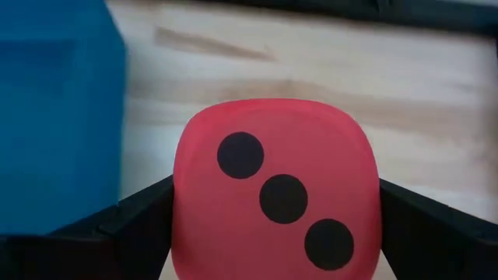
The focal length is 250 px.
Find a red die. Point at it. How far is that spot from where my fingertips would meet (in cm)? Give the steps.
Where the fingertips would meet: at (273, 184), depth ≈ 10.9 cm
Red die: at (277, 190), depth ≈ 8.6 cm
Ahead = object depth - fingertip depth = 8.6 - 10.9 = -2.3 cm
Right of the fingertips ≈ -0.1 cm
Down from the fingertips ≈ -0.2 cm
Distance = √(ahead² + right² + down²) = √((-2.3)² + (-0.1)² + (-0.2)²) = 2.3 cm
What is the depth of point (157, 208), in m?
0.079
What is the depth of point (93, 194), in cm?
14.8
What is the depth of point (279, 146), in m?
0.088
